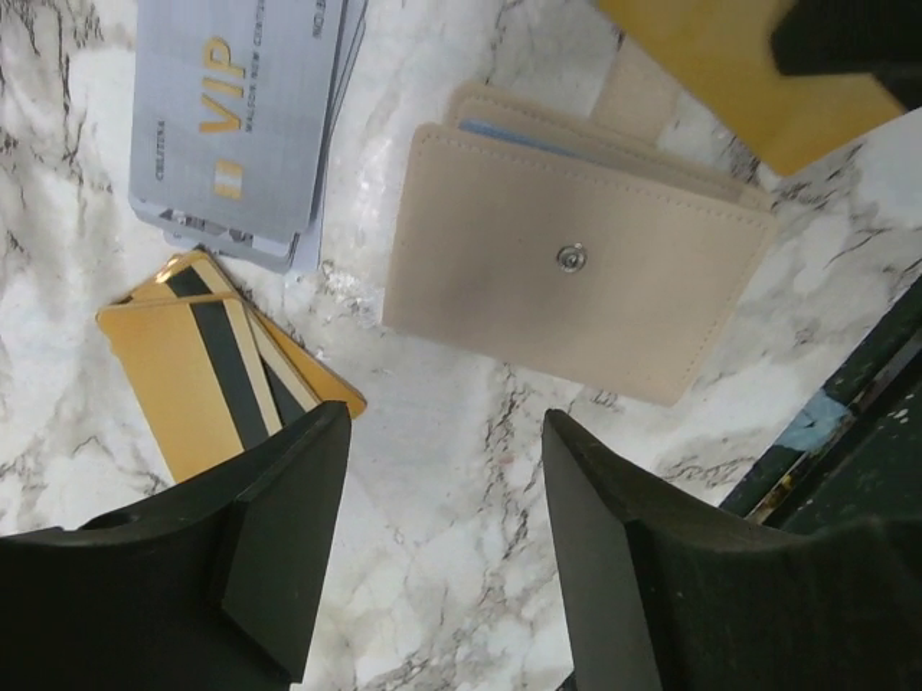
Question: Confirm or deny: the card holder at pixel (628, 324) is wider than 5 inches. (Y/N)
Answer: N

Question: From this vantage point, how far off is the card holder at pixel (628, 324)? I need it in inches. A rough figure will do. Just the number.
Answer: 7

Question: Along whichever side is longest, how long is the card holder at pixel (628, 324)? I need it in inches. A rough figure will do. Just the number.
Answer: 4

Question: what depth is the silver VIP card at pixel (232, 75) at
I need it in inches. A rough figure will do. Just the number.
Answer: 6

